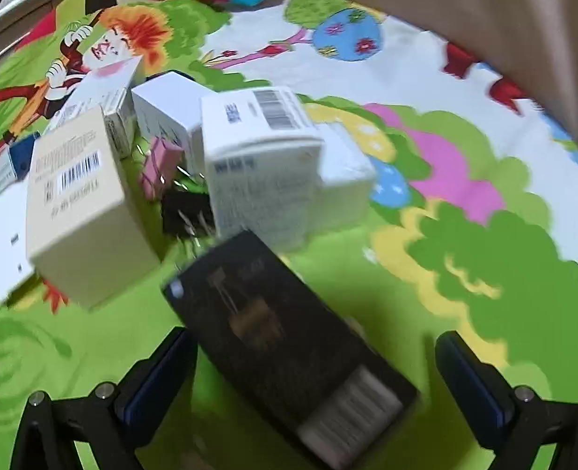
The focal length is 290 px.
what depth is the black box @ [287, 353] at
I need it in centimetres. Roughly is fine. 8 centimetres
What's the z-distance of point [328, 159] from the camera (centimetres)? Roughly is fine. 12 centimetres
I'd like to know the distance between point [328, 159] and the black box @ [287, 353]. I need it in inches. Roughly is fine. 3 inches
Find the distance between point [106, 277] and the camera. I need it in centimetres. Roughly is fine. 11 centimetres
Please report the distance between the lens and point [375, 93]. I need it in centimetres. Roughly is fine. 25 centimetres
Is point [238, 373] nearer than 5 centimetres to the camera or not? no
